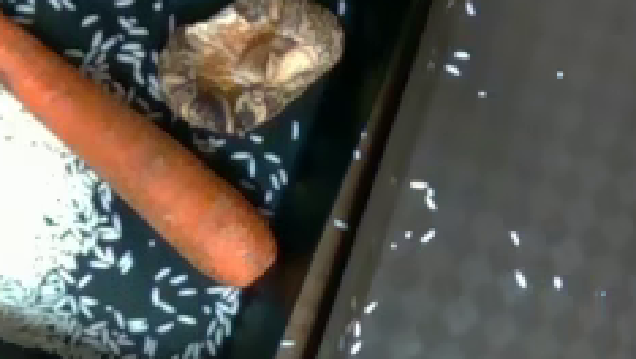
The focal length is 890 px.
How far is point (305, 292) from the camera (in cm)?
32.4
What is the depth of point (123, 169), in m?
0.288
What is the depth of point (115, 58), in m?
0.307
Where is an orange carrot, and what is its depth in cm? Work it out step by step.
Location: (186, 199)
Endpoints: (85, 159), (131, 110)
Span in pixels = sqrt((131 - 85)^2 + (159 - 110)^2) = 67 px
Physical span: about 2.2 cm
Distance = focal length * physical span / span in pixels = 890 * 2.2 / 67 = 29.2 cm
